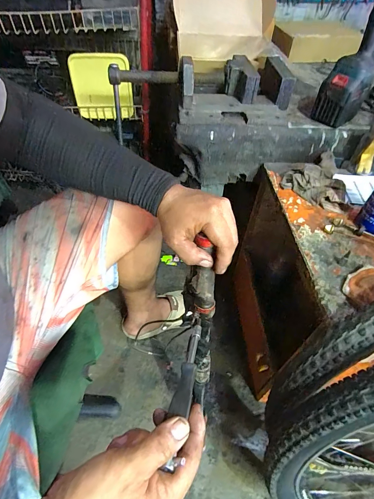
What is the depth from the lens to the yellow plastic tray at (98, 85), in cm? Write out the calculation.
Opposite edges: (98, 52), (98, 120)
True span across the line of sight ~ 23.1 cm
Apparent span = 120 - 52 = 68 px
Focal length ~ 290 px
Distance = focal length * true span / apparent span = 290 * 23.1 / 68 = 98.5 cm
